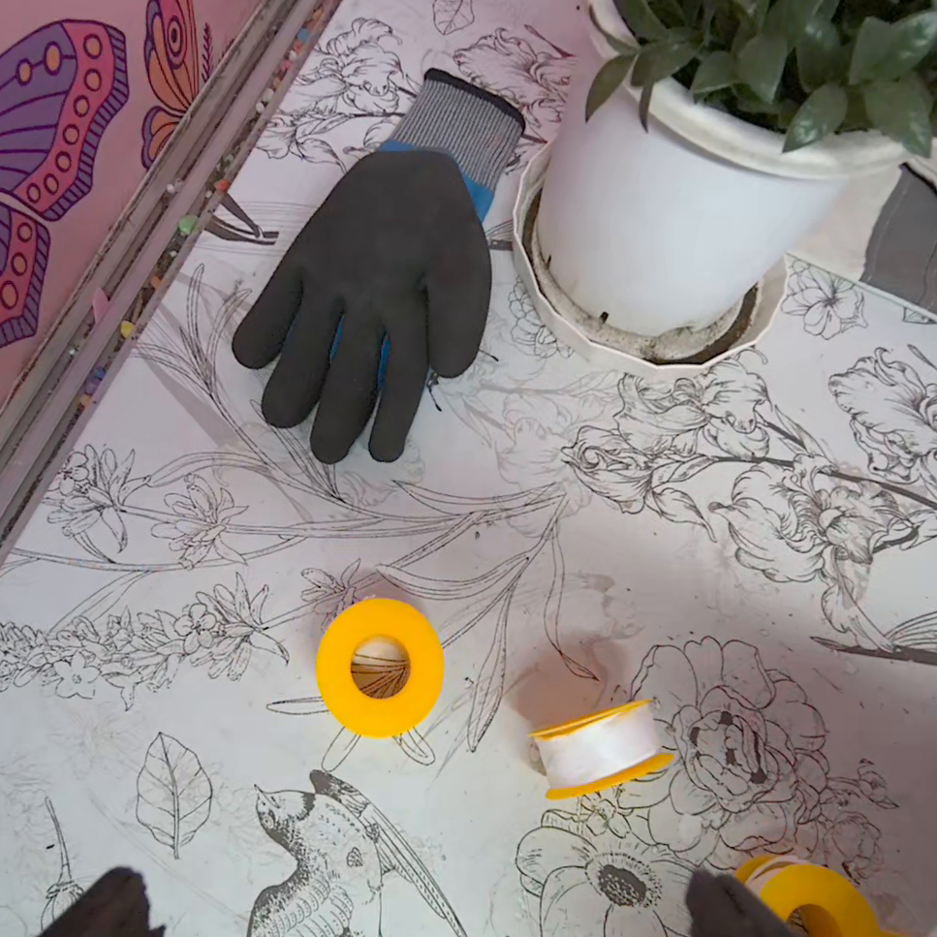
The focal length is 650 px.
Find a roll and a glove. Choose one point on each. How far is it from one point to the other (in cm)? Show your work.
Roll: at (601, 751), depth ~ 26.9 cm
Glove: at (368, 311), depth ~ 34.7 cm
Difference in the image plane ~ 22.1 cm
Depth difference = 34.7 - 26.9 = 7.8 cm
Total distance = sqrt(difference in the image plane**2 + depth difference**2) = sqrt(22.1**2 + 7.8**2) = 23.4 cm
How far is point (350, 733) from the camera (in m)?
0.31
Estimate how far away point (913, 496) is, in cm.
37.3
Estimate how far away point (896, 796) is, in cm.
32.5
